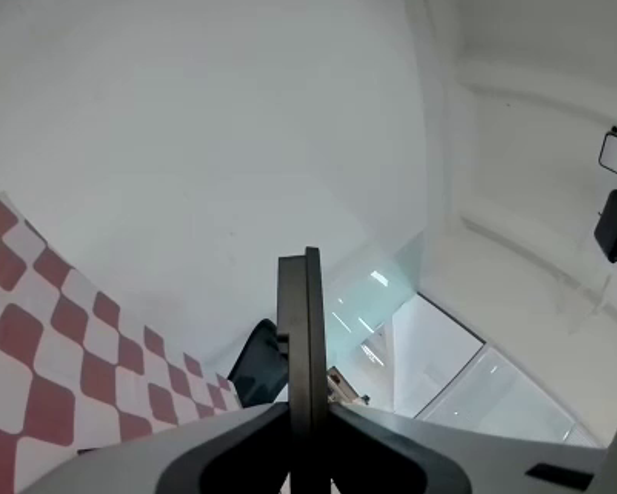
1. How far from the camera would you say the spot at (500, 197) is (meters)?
2.19 m
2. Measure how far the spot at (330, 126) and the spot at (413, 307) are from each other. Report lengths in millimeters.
2262 mm
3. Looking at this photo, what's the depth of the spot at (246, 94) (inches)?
35 in
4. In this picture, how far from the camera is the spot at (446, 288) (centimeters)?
231 cm
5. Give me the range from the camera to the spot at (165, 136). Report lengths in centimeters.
78 cm
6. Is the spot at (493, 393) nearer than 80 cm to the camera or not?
no
